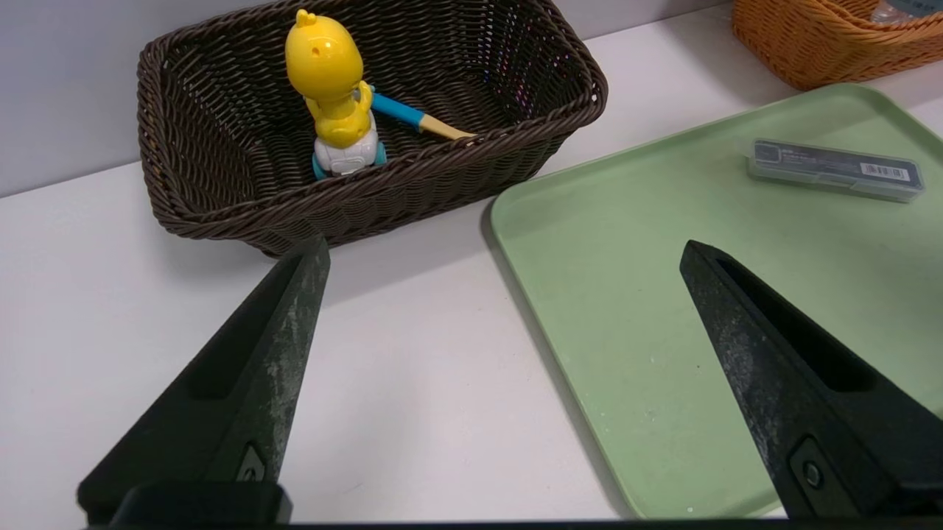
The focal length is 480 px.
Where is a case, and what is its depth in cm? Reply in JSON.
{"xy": [835, 170], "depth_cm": 37.3}
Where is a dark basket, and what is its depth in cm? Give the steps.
Position in the image: (383, 185)
Endpoints: (140, 156), (599, 66)
Size in the image = √((599 - 140)² + (156 - 66)²) = 468 px
True size ≈ 30.4 cm
Depth = focal length × true size / size in the image = 480 × 30.4 / 468 = 31.2 cm
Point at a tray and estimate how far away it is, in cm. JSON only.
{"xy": [647, 308], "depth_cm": 33.6}
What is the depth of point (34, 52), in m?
0.348
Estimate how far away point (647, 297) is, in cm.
34.1
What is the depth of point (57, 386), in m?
0.328
